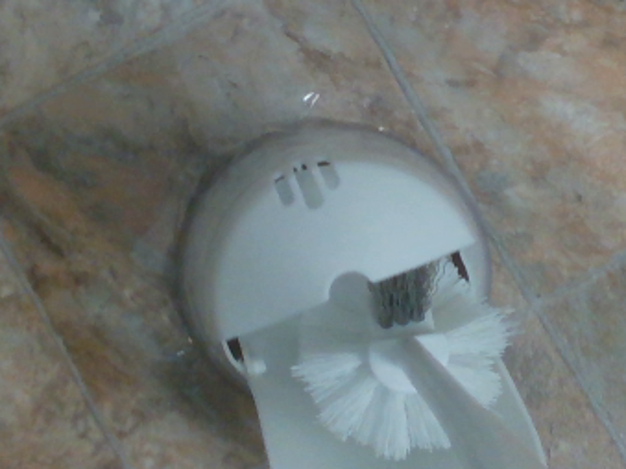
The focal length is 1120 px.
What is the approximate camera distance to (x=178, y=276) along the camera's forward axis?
519mm

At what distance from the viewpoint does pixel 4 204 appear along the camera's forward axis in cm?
51.7

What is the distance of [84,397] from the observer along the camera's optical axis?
0.52 m

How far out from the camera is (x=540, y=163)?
0.52 meters

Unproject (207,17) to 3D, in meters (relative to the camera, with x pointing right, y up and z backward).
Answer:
(-0.049, 0.101, -0.519)

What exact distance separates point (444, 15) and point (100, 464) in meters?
0.26

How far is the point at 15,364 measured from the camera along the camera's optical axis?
517 millimetres

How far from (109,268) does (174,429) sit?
7.8cm

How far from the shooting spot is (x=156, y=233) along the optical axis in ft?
1.70

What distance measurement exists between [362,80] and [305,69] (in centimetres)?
2.7

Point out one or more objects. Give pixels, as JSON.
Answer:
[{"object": "toilet brush", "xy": [401, 377]}, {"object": "brush holder", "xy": [311, 228]}]

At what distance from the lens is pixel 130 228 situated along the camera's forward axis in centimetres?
51.8

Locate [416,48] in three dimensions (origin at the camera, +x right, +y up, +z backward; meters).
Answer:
(0.049, 0.087, -0.520)

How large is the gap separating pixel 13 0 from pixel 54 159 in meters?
0.08

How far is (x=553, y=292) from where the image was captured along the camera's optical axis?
52.0 centimetres
